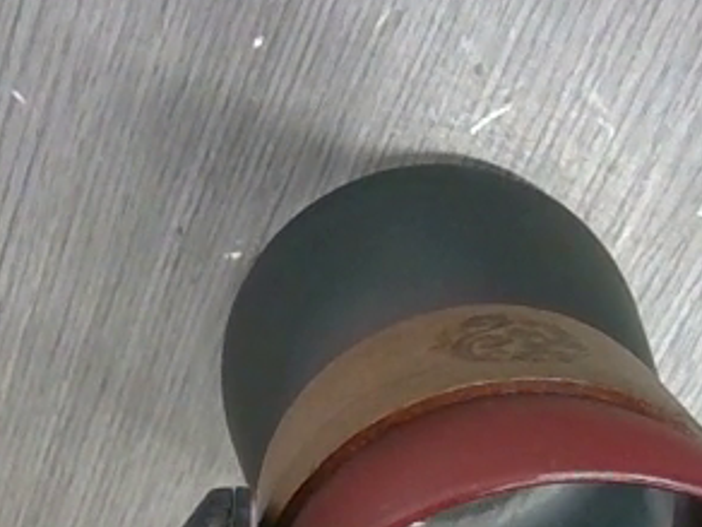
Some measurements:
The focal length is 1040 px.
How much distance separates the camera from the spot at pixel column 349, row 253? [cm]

I'd estimate 21.3 cm.

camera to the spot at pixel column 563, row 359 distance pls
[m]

Around 0.123 m.

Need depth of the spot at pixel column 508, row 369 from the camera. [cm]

That's 11.8 cm.

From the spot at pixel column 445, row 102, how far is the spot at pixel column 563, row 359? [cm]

That's roughly 11.1 cm.

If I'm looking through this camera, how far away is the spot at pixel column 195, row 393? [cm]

Somewhere near 23.5 cm.

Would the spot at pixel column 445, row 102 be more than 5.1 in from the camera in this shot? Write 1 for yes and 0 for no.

1

